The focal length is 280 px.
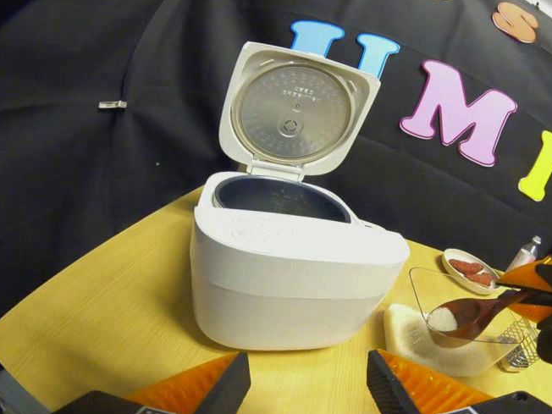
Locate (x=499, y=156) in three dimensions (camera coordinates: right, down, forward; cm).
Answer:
(70.2, -21.3, 63.6)

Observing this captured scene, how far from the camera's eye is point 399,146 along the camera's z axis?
28.38 inches

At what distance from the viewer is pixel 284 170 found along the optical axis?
1.585 feet

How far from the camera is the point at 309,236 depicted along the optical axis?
240 millimetres

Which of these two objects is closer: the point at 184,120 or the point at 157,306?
the point at 157,306

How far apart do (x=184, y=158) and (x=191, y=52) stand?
40.2 cm

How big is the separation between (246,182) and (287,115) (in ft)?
0.476

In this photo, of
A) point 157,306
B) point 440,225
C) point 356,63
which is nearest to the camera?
point 157,306

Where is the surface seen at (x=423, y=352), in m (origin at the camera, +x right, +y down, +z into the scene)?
(0.195, 0.219, 0.274)

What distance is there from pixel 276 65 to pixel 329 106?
120mm

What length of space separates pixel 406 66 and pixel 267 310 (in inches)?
31.99

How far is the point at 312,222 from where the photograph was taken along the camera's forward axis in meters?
0.258

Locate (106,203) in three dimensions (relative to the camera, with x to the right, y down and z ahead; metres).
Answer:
(-0.588, -0.030, 0.807)

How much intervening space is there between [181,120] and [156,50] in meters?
0.308

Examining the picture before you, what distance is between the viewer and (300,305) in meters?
0.241

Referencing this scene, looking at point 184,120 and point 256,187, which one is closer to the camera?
point 256,187

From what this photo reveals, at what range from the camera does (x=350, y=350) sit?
0.319m

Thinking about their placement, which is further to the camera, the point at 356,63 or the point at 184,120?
the point at 184,120

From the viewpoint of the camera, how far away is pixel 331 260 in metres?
0.221

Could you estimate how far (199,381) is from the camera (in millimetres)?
101

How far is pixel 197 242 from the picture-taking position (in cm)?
22.3

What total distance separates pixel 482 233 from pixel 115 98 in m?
1.307

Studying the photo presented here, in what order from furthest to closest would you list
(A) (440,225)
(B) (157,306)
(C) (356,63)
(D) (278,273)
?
(A) (440,225), (C) (356,63), (B) (157,306), (D) (278,273)
